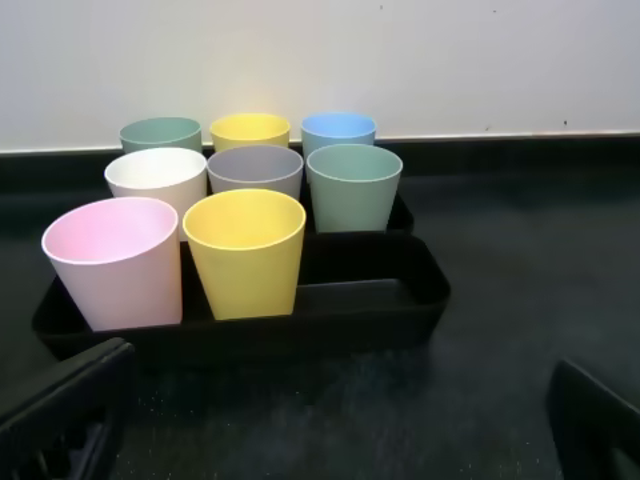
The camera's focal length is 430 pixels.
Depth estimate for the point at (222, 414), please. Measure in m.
0.261 m

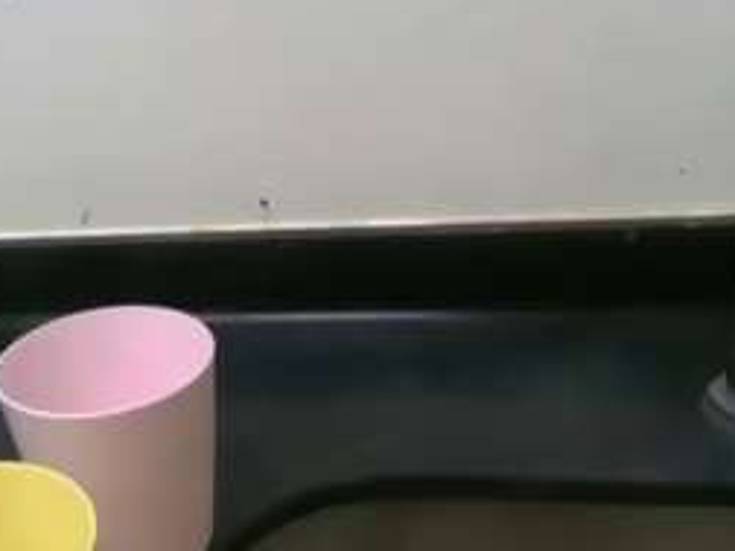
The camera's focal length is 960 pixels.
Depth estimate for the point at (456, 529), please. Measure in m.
0.360 m

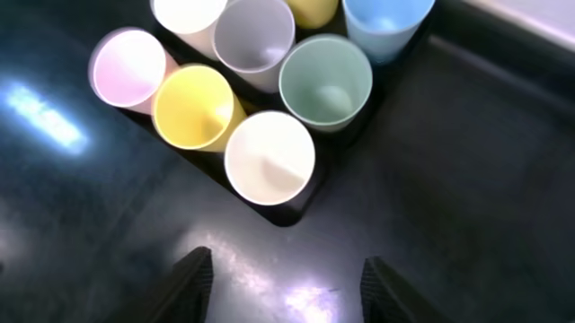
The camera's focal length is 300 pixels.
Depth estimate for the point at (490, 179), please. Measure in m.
0.300 m

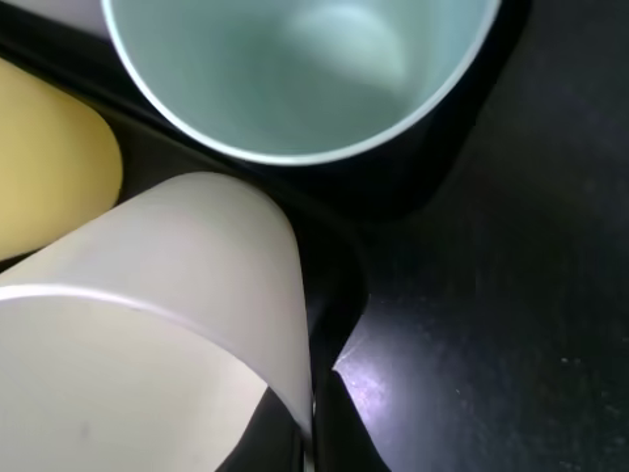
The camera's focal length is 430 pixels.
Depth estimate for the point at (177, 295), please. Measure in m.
0.079 m

